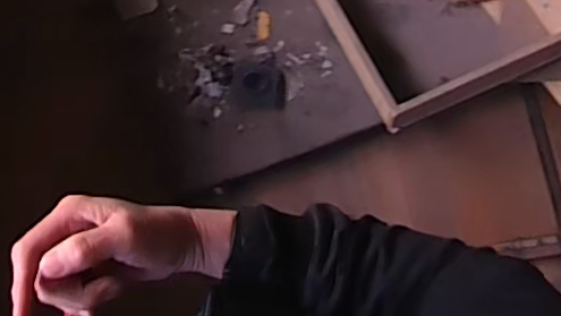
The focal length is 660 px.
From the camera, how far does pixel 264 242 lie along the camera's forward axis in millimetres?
433

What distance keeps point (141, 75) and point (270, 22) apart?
0.307 metres

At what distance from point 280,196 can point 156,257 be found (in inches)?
38.17

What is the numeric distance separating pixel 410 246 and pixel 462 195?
1040mm

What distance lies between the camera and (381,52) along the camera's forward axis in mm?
1482

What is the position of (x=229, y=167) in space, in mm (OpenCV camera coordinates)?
(-107, 19, 1380)

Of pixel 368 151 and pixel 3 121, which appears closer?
pixel 3 121

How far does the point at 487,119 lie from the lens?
1.430m

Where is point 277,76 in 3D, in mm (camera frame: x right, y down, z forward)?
(-8, -173, 1395)

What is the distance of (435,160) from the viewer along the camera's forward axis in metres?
1.460

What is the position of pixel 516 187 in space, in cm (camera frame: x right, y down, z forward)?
(48.6, 6.0, 141.4)

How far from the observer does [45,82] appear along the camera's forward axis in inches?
53.47

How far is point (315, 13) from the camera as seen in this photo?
145.8 cm

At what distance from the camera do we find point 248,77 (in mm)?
1404

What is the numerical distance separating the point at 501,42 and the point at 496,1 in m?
0.087

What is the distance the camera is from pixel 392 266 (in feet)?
1.428

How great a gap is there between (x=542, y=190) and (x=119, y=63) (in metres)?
0.924

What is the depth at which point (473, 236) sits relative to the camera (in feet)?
4.670

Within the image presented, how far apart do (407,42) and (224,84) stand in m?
0.412

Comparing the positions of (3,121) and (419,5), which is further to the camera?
(419,5)
